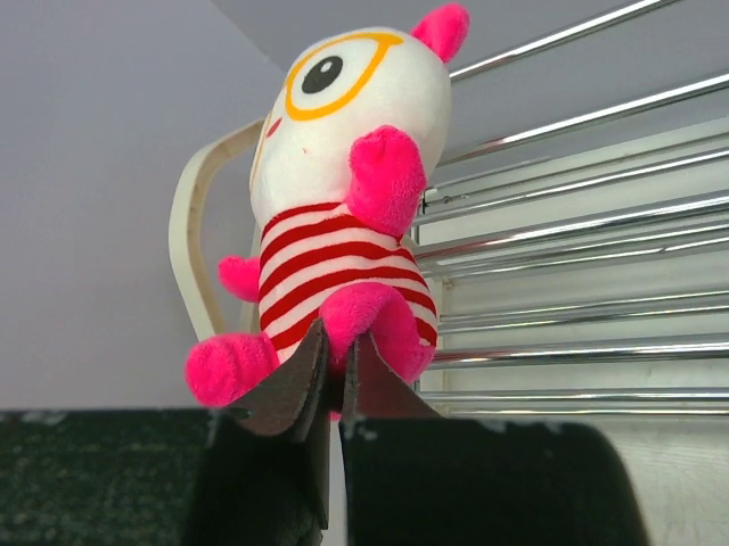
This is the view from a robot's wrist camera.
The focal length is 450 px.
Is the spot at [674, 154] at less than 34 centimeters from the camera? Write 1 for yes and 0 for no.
0
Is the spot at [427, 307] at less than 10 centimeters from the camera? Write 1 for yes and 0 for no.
0
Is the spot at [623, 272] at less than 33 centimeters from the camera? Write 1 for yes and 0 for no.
0
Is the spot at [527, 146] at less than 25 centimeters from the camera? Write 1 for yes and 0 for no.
0
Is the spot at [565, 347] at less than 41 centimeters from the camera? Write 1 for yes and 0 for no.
0
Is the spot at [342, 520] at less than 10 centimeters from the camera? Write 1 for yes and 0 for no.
1
